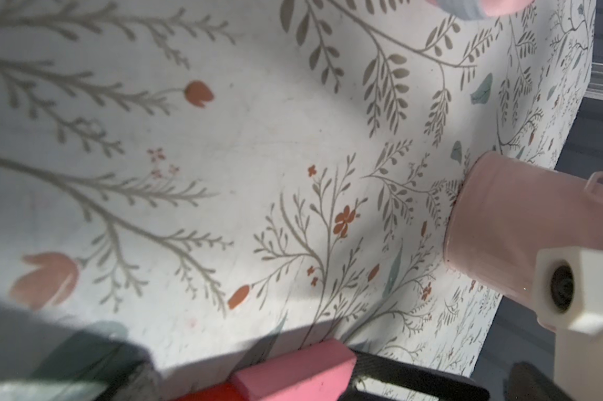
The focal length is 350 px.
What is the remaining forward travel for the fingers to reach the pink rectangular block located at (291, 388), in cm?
1.7
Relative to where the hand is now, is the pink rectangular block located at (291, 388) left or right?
left
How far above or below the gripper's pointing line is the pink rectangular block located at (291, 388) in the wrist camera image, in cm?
down: 2.9
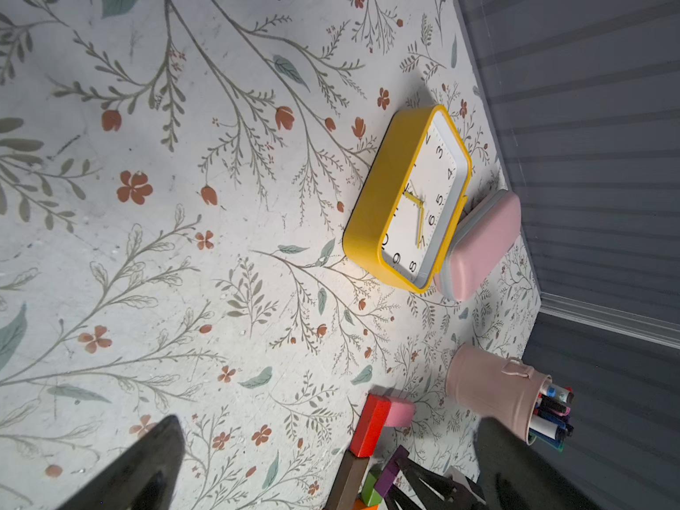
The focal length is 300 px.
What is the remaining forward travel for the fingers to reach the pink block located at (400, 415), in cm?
17.8
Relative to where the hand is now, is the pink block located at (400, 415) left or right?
right
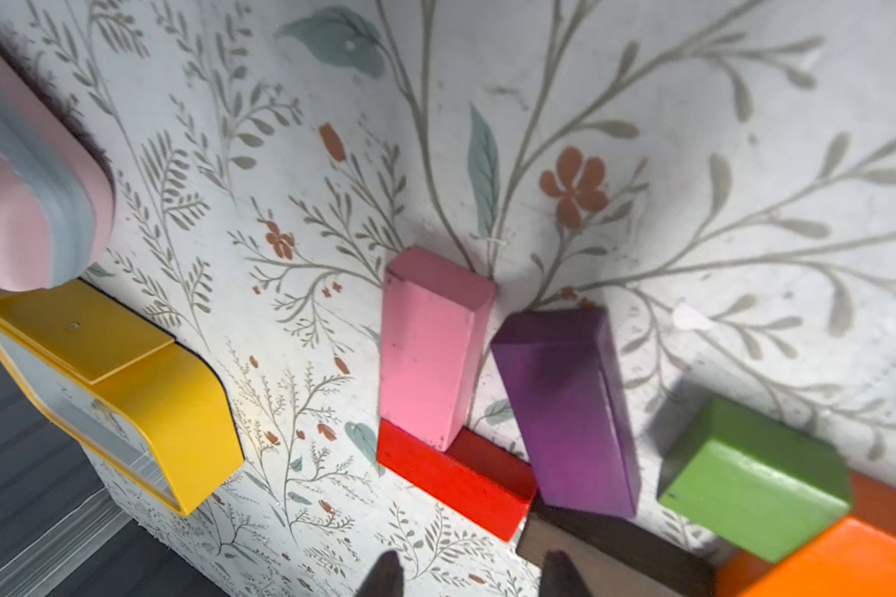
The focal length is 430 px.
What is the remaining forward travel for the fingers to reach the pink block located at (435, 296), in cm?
4.1
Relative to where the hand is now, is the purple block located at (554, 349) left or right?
right
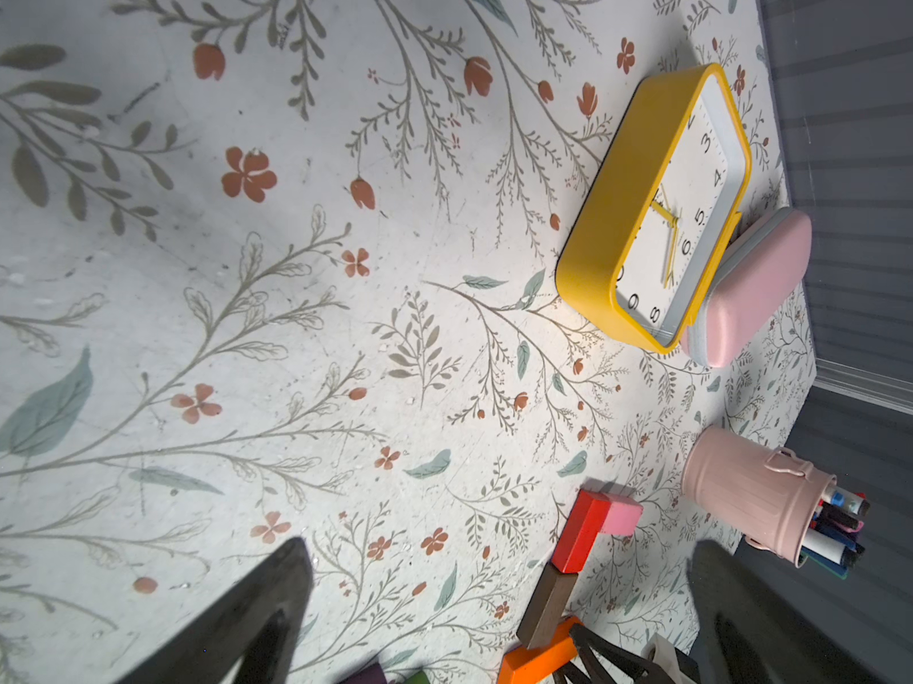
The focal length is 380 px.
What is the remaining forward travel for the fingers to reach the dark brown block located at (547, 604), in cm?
11.7
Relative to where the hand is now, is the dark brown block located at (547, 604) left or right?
right
